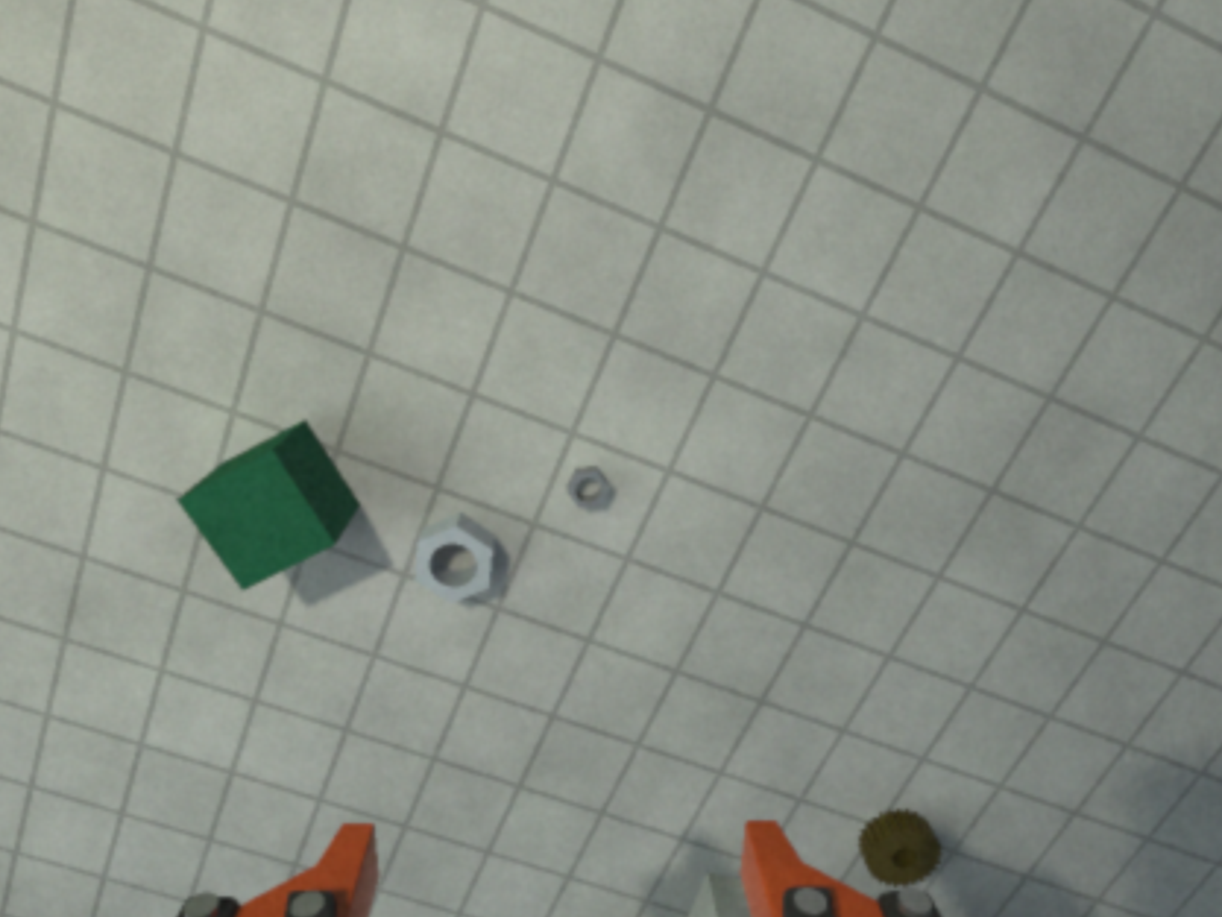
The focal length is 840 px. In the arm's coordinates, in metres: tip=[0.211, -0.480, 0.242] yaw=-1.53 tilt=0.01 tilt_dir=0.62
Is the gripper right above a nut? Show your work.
Nut: at (587, 499)
Going straight down, the gripper lands at: (562, 497)
Gap right in the image: about 0.009 m
Gap up in the image: about 0.001 m
Image right, in the arm's axes = (cos(yaw), sin(yaw)) = (cos(-1.53), sin(-1.53)) = (0.041, -0.999)
Image up, in the arm's axes = (-sin(yaw), cos(yaw)) = (0.999, 0.041)
Move = gap right * image right + gap up * image up = 0.009 * (0.041, -0.999) + 0.001 * (0.999, 0.041) = (0.001, -0.009) m
Target = tip + move = (0.211, -0.480) + (0.001, -0.009) = (0.212, -0.489) m
Length of the move = sqrt(0.001^2 + (-0.009)^2) = 0.009 m
Lined up (within 0.02 m)? 0.009 < 0.02, so yes
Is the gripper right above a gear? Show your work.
Gear: at (901, 848)
Going straight down, the gripper lands at: (562, 497)
Gap right in the image: about 0.138 m
Gap up in the image: about -0.147 m
Image right, in the arm's axes = (cos(yaw), sin(yaw)) = (cos(-1.53), sin(-1.53)) = (0.041, -0.999)
Image up, in the arm's axes = (-sin(yaw), cos(yaw)) = (0.999, 0.041)
Move = gap right * image right + gap up * image up = 0.138 * (0.041, -0.999) + (-0.147) * (0.999, 0.041) = (-0.141, -0.144) m
Target = tip + move = (0.211, -0.480) + (-0.141, -0.144) = (0.070, -0.624) m
Length of the move = sqrt((-0.141)^2 + (-0.144)^2) = 0.202 m
Lined up (within 0.02 m)? 0.202 >= 0.02, so no
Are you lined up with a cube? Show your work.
Cube: at (271, 505)
Going straight down, the gripper lands at: (562, 497)
Gap right in the image: about -0.090 m
Gap up in the image: about 0.010 m
Image right, in the arm's axes = (cos(yaw), sin(yaw)) = (cos(-1.53), sin(-1.53)) = (0.041, -0.999)
Image up, in the arm's axes = (-sin(yaw), cos(yaw)) = (0.999, 0.041)
Move = gap right * image right + gap up * image up = -0.090 * (0.041, -0.999) + 0.010 * (0.999, 0.041) = (0.006, 0.090) m
Target = tip + move = (0.211, -0.480) + (0.006, 0.090) = (0.217, -0.390) m
Length of the move = sqrt(0.006^2 + 0.090^2) = 0.090 m
Lined up (within 0.02 m)? 0.090 >= 0.02, so no
